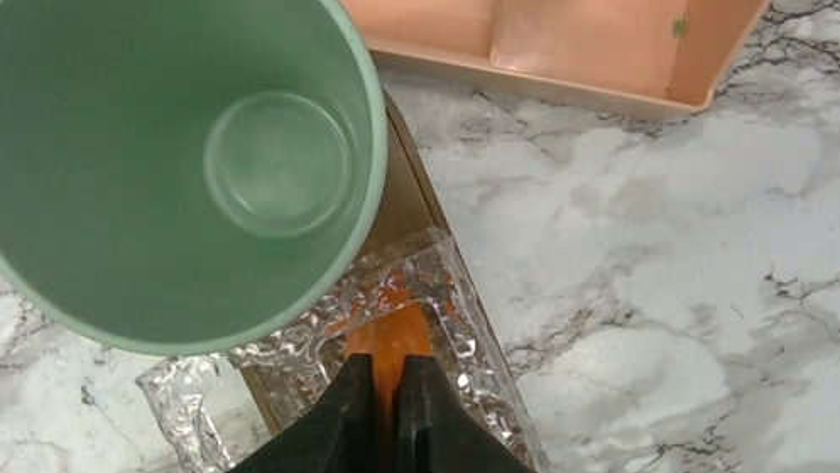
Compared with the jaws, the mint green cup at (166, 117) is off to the left.
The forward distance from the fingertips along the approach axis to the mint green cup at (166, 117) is 9.8 cm.
